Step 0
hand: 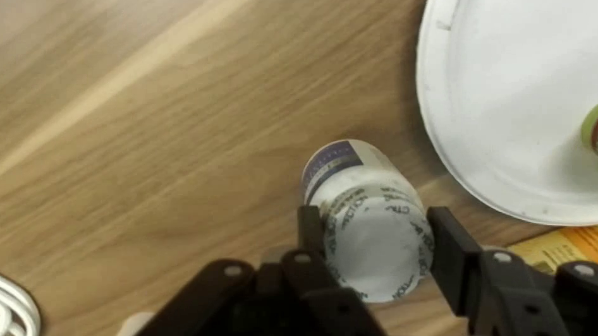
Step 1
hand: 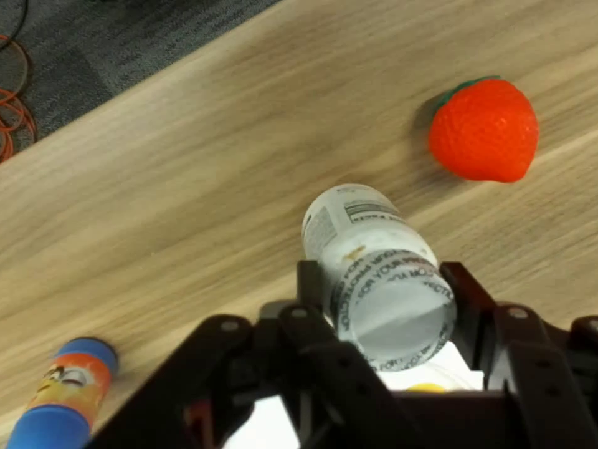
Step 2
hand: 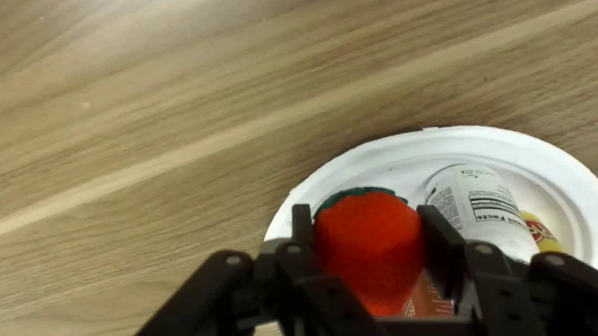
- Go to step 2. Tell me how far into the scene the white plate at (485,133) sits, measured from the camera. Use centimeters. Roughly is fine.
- 20 centimeters
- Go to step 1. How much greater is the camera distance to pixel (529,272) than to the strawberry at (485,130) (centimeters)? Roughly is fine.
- 8 centimeters
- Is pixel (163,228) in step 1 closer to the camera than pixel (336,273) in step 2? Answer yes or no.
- no
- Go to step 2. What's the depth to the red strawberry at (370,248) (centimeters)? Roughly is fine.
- 14 centimeters
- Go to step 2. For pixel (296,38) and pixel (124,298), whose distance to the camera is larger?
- pixel (124,298)
